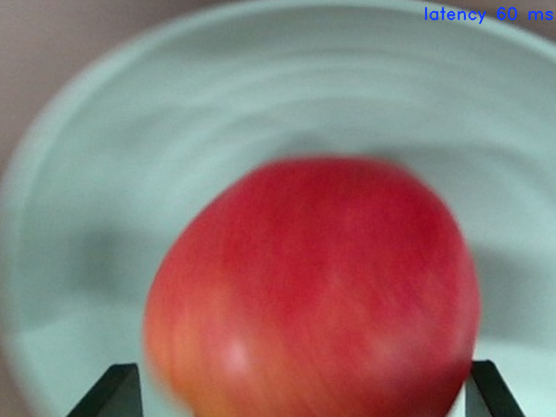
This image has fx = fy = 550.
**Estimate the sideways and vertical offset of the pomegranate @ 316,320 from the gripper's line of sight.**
5 mm to the right and 32 mm up to line up with the pomegranate @ 316,320.

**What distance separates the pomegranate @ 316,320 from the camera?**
Roughly 120 mm.

